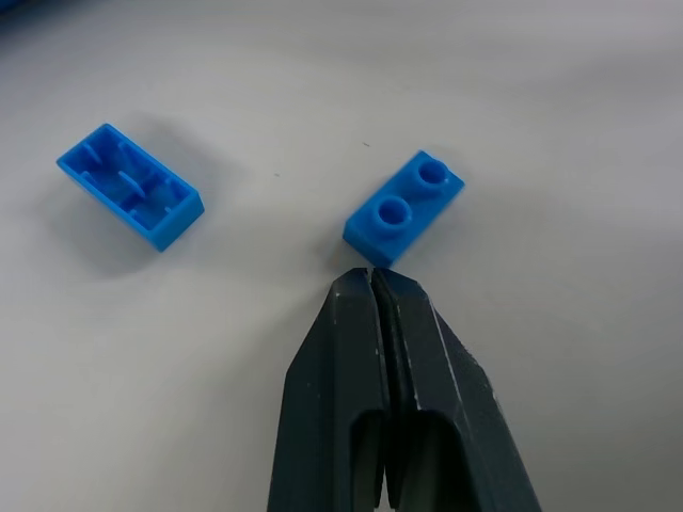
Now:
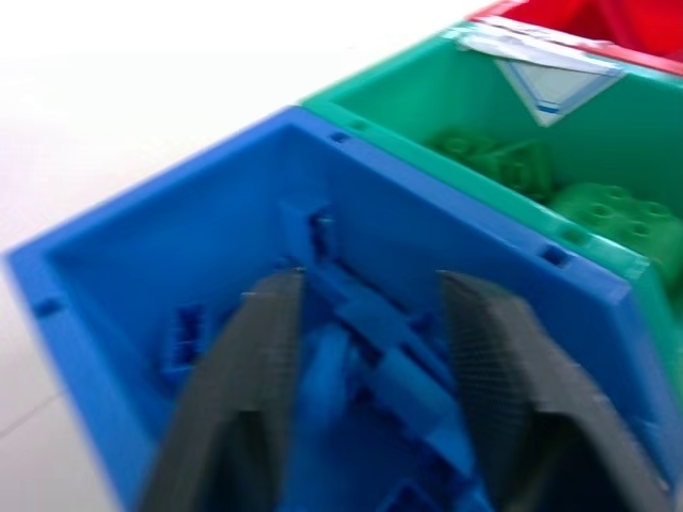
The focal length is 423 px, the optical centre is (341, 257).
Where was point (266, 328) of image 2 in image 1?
on the gripper
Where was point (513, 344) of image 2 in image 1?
on the gripper
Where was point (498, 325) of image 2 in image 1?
on the gripper
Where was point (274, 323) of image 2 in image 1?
on the gripper
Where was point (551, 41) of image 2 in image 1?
out of view
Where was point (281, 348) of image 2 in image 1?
on the gripper
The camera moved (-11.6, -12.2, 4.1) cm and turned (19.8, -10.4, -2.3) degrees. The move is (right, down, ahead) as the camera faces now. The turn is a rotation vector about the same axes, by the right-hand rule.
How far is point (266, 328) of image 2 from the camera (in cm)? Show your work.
In image 1: it moves with the camera, so can't triangulate
Estimated depth ≈ 6.9 cm
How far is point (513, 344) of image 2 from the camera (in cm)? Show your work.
In image 1: it moves with the camera, so can't triangulate
Estimated depth ≈ 6.5 cm
